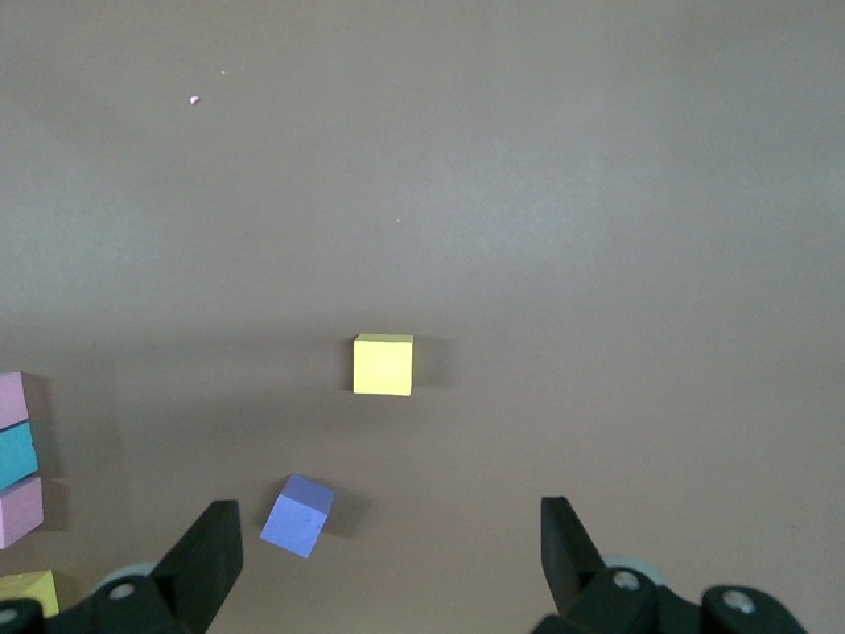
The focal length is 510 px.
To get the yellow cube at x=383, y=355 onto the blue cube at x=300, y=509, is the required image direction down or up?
Down.
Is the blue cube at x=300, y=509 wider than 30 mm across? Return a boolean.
True
